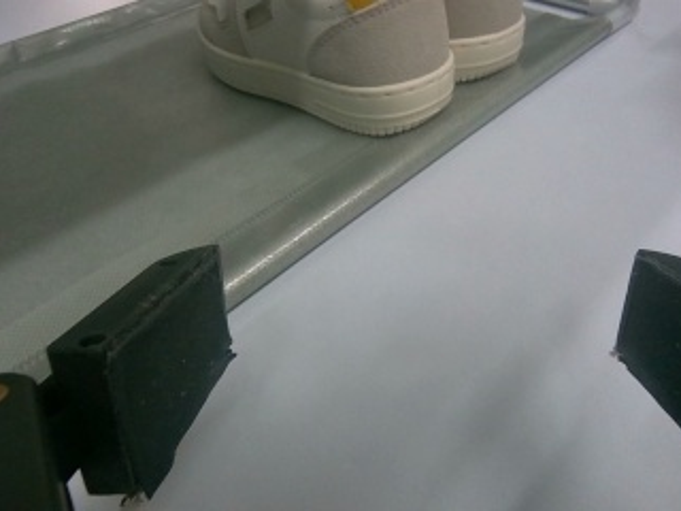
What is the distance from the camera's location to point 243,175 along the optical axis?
198 mm

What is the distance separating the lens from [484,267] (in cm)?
15.2

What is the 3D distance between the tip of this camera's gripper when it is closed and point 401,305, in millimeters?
34

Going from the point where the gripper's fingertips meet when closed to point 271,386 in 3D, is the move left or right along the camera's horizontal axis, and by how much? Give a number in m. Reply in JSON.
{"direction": "left", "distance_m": 0.039}

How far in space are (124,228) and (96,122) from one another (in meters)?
0.091

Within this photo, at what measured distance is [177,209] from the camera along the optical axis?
18.7 centimetres

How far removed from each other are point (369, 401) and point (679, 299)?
3.08 inches

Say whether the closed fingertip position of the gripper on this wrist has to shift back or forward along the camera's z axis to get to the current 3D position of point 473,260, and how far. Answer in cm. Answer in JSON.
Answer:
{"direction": "forward", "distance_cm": 4.2}

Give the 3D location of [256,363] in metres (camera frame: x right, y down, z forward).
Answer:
(-0.024, 0.031, 0.137)

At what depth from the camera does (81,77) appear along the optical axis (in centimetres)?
27.9

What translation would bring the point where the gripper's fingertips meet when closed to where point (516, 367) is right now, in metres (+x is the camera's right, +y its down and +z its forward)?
(0.030, 0.024, 0.013)

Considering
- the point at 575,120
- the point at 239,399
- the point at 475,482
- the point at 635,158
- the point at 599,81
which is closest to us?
the point at 475,482

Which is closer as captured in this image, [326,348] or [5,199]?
[326,348]

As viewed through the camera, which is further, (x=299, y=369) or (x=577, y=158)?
(x=577, y=158)

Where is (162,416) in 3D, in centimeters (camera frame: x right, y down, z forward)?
(-2.9, 2.6, 7.7)

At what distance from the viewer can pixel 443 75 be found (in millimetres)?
192

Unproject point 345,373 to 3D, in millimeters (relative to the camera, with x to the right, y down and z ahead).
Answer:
(2, 33, 131)

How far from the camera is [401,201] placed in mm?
179

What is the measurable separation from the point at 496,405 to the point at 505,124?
13.8cm

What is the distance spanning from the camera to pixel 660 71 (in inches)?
8.89

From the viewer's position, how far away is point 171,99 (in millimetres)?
250

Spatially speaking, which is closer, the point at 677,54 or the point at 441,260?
the point at 441,260

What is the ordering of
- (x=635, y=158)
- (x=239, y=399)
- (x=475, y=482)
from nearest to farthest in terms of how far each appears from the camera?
(x=475, y=482), (x=239, y=399), (x=635, y=158)

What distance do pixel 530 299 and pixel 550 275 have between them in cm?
1.2

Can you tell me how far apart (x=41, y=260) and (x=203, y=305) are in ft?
0.390

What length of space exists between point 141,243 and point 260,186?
5.0cm

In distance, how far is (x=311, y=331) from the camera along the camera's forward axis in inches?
5.62
